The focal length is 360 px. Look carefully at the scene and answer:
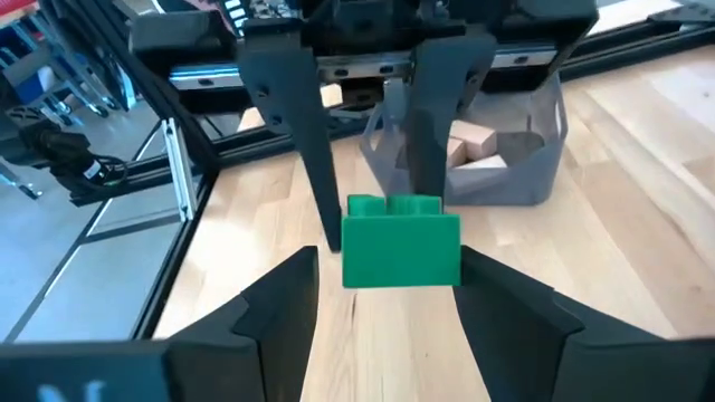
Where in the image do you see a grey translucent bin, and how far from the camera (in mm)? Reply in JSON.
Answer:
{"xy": [525, 168], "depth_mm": 326}

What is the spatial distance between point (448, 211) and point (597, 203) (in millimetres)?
137

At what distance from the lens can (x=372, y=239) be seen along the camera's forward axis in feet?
0.32

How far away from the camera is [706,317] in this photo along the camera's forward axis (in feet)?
0.81

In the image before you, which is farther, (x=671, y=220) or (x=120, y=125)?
(x=120, y=125)

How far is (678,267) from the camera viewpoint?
27.5cm

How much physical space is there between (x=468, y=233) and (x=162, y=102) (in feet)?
1.44

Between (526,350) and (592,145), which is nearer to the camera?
(526,350)

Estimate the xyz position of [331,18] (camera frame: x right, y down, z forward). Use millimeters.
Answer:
(-10, -72, 142)

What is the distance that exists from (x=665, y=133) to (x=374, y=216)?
42.2 centimetres

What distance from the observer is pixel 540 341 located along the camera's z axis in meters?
0.06

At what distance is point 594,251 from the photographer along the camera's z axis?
303 millimetres

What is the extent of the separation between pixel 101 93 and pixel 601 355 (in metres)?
3.89

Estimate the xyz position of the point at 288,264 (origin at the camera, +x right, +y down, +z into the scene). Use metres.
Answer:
(-0.016, 0.016, 0.089)

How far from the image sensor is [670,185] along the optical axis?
1.066 feet

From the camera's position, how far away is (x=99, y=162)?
0.62m

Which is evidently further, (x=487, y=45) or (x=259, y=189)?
(x=259, y=189)

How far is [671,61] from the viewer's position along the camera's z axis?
44.1 centimetres
